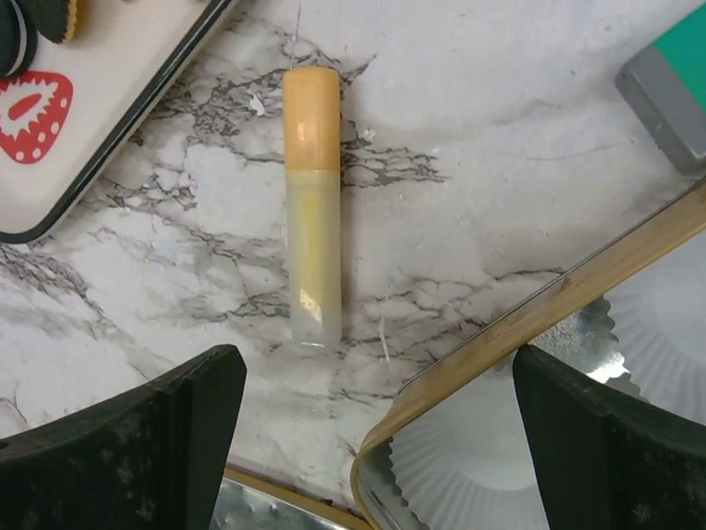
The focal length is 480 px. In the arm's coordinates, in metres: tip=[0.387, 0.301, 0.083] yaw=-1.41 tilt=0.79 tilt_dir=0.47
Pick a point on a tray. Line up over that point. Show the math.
Tray: pixel (88, 90)
Going straight down, the gripper lands at: (422, 321)
Error right in the picture ≈ -0.165 m
Error up in the picture ≈ 0.112 m
Picture right, in the arm's axes = (cos(yaw), sin(yaw)) = (cos(-1.41), sin(-1.41)) = (0.160, -0.987)
Picture up, in the arm's axes = (-sin(yaw), cos(yaw)) = (0.987, 0.160)
Move = error right * picture right + error up * picture up = -0.165 * (0.160, -0.987) + 0.112 * (0.987, 0.160) = (0.084, 0.181) m
Target = tip + move = (0.387, 0.301) + (0.084, 0.181) = (0.471, 0.482) m
Length of the move = sqrt(0.084^2 + 0.181^2) = 0.200 m
Lined up to begin with (within 0.02 m)? 0.200 >= 0.02, so no
